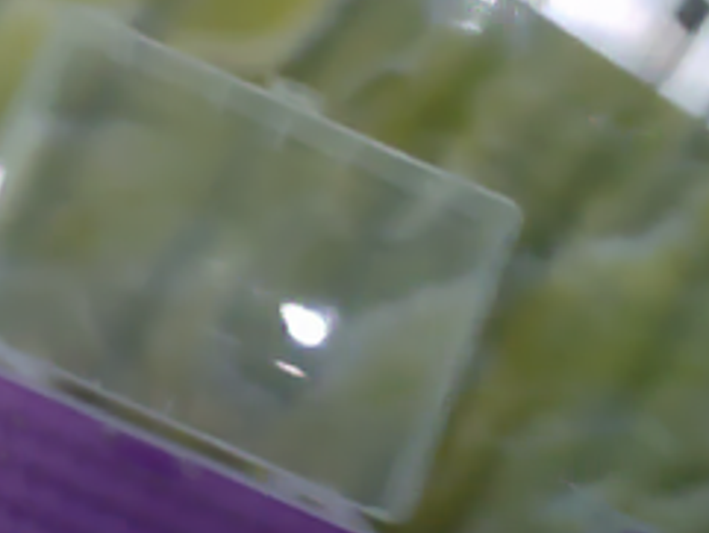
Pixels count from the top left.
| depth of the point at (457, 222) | 14.0 in. |
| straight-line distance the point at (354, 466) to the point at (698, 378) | 3.7 in. |
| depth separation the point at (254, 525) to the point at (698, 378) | 2.2 in. |
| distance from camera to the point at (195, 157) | 13.8 in. |
